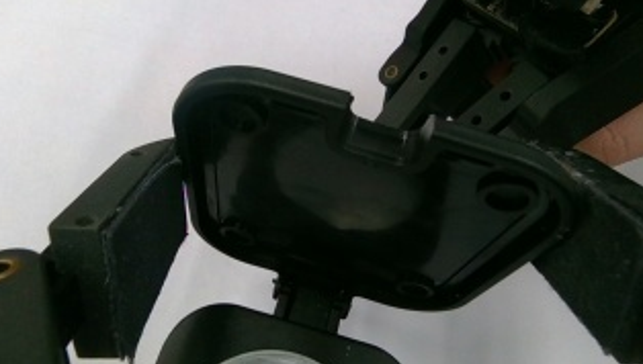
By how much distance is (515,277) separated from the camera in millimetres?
237

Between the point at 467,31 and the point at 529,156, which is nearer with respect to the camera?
the point at 529,156

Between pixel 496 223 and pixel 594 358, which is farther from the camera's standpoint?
pixel 594 358

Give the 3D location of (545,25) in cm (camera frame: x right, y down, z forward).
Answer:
(6.2, -4.4, 12.3)

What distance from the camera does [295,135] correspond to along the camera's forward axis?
0.08 meters

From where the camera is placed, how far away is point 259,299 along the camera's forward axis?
0.21 metres

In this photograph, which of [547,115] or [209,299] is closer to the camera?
[547,115]

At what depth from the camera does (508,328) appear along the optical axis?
225 mm

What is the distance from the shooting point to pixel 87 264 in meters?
0.07

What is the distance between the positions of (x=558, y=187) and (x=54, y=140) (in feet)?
0.80

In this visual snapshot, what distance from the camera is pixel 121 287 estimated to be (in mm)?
74

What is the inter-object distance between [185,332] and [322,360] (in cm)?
3.5

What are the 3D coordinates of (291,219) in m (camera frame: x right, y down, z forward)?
(-0.006, 0.008, 0.095)

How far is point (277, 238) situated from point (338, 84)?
18.9 centimetres

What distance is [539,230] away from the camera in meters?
0.08

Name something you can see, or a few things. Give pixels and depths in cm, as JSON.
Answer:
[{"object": "lid", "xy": [361, 199], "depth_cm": 8.6}]

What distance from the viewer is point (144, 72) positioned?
0.26 meters
